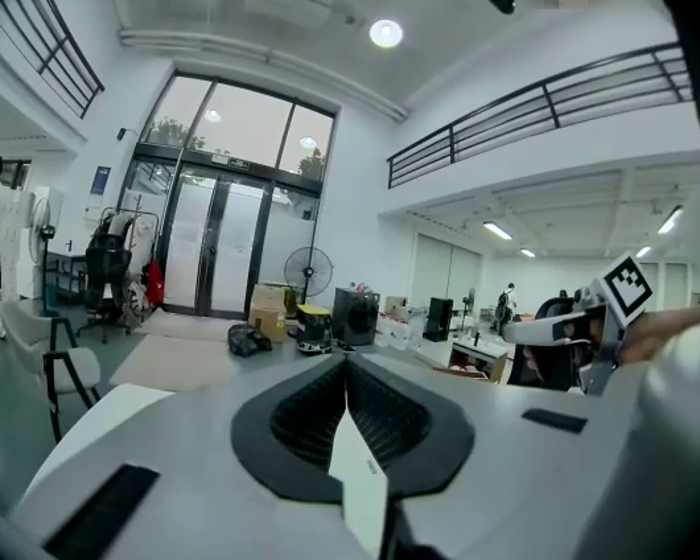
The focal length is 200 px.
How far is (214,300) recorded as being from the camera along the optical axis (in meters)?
2.90

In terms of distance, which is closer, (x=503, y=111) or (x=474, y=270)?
(x=503, y=111)

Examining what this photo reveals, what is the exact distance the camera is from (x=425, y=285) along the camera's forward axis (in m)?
4.89

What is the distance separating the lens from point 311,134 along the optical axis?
336.9 cm

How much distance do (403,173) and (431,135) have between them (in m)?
0.89

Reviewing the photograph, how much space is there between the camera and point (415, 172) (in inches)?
128.41

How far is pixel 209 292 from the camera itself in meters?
2.84

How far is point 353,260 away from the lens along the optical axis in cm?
379.1

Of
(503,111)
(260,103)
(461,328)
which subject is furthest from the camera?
(461,328)

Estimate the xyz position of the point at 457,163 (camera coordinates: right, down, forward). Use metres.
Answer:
(1.537, -1.609, 2.335)

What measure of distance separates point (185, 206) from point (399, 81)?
509.2 cm

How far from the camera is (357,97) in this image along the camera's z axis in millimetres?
3214

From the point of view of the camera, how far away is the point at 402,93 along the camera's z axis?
10.653 ft

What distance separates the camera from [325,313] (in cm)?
276.4

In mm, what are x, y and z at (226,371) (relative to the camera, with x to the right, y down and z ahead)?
(-1195, 930, 1699)

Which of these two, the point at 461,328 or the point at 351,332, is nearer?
the point at 351,332

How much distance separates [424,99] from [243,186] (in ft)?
13.24

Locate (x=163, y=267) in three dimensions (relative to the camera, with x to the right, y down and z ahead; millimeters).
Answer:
(-2940, -126, 2427)

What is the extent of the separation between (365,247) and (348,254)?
401mm

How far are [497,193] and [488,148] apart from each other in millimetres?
722

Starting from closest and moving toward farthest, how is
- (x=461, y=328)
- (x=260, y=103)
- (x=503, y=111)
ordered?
1. (x=503, y=111)
2. (x=260, y=103)
3. (x=461, y=328)

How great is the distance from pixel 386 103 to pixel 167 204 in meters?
4.69

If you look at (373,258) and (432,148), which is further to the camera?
(373,258)
